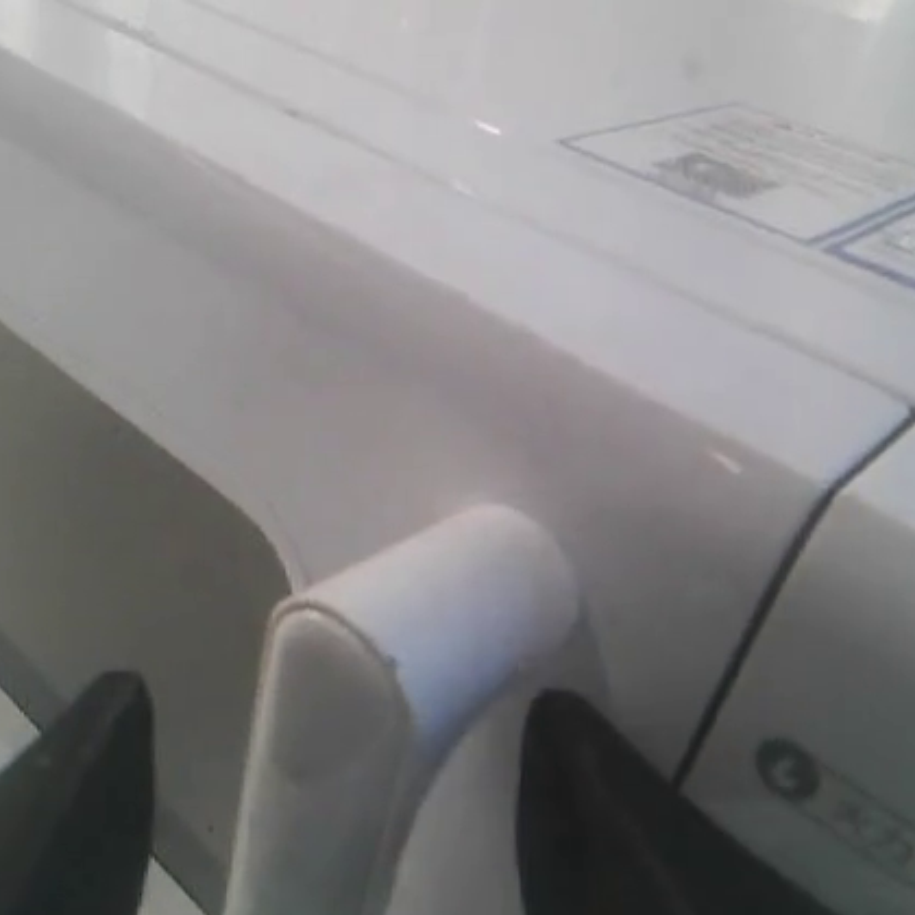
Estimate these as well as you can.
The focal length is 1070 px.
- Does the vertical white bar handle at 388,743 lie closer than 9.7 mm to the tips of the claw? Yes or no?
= No.
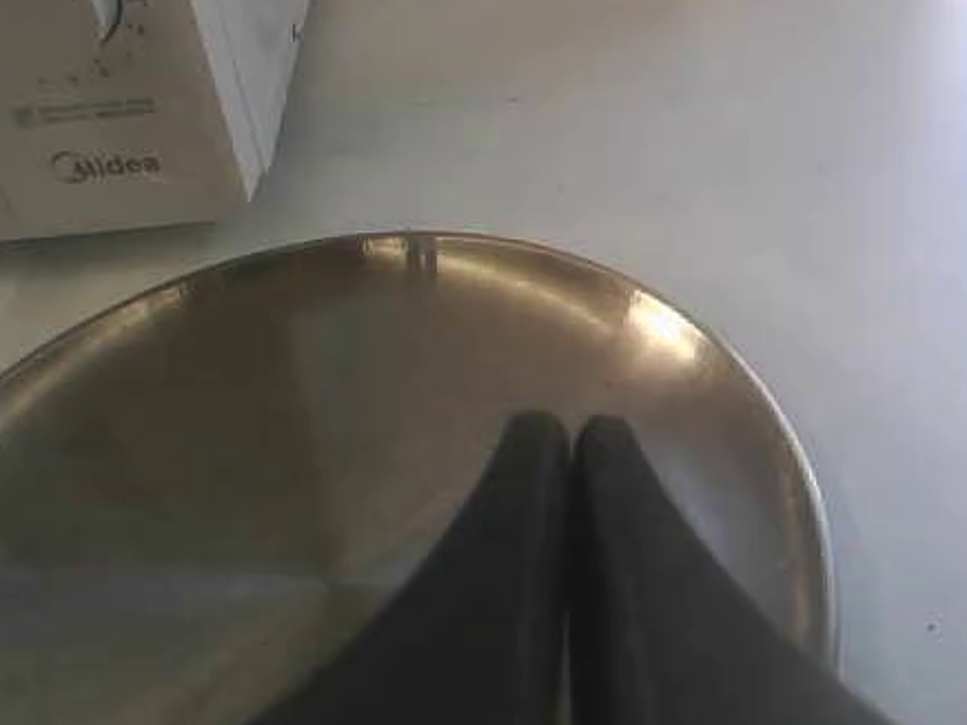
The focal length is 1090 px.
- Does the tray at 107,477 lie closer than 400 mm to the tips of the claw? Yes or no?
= Yes.
